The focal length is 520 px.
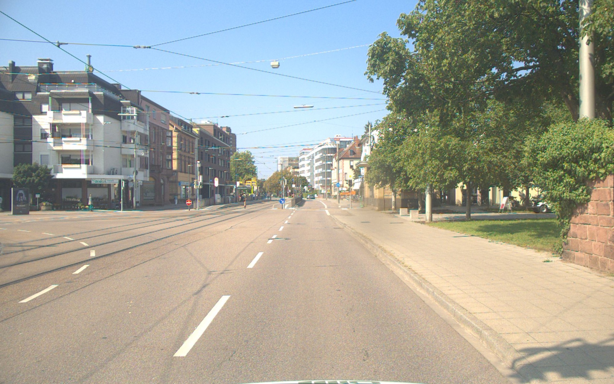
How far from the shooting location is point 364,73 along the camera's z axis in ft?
54.3

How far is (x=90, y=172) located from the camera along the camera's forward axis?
5637 centimetres

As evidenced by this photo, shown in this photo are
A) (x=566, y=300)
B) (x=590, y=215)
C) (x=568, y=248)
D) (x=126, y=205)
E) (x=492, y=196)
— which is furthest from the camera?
(x=126, y=205)

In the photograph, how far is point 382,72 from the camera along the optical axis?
638 inches

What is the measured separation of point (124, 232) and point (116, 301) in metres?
16.0

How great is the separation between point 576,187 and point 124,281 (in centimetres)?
838

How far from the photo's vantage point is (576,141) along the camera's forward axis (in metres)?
8.74

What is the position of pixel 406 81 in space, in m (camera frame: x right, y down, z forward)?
(2.68, -2.91, 14.66)

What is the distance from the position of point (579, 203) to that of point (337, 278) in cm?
460

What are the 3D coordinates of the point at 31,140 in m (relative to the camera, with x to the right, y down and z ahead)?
(-31.33, -5.17, 57.69)

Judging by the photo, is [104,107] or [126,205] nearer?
[104,107]

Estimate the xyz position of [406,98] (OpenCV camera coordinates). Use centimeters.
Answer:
(295, -268, 1612)

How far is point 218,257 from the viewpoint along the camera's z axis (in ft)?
42.0

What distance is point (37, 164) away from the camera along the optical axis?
53054 mm

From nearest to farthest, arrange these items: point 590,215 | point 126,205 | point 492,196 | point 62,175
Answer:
point 590,215 < point 492,196 < point 62,175 < point 126,205

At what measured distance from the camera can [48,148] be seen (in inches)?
2183

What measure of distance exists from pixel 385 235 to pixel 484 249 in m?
6.19

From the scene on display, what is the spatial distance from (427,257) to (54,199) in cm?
5534

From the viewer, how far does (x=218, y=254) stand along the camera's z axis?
13389 millimetres

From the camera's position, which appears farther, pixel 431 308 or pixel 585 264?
pixel 585 264

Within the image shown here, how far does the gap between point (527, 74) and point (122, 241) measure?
14.6m

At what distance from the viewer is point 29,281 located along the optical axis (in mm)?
9678
